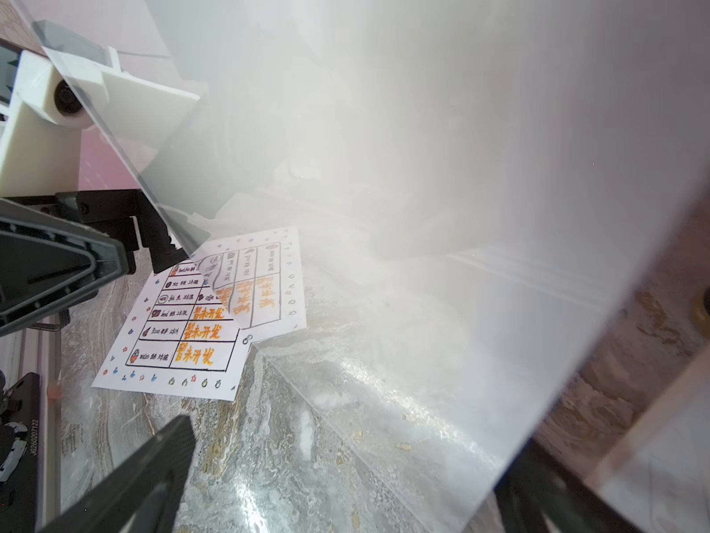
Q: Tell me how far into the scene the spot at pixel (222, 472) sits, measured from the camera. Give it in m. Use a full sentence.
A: The spot at pixel (222, 472) appears at a camera distance of 0.245m.
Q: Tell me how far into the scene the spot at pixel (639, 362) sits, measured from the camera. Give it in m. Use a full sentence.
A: The spot at pixel (639, 362) appears at a camera distance of 0.209m.
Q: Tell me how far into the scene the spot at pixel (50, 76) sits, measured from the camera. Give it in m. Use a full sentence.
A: The spot at pixel (50, 76) appears at a camera distance of 0.156m.
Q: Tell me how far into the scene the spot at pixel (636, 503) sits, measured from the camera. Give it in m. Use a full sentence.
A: The spot at pixel (636, 503) appears at a camera distance of 0.177m.
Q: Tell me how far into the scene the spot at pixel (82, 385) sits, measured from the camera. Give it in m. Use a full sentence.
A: The spot at pixel (82, 385) appears at a camera distance of 0.342m.
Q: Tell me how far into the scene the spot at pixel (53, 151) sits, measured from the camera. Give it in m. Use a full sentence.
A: The spot at pixel (53, 151) appears at a camera distance of 0.179m.
